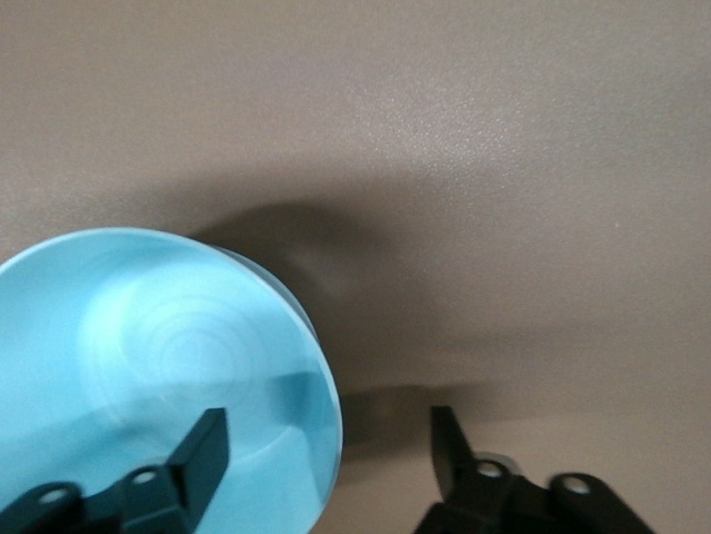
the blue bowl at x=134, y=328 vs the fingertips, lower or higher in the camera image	higher
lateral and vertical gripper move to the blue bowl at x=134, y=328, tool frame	0.08 metres to the left, then 0.04 metres up
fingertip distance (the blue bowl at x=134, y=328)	0.08 metres
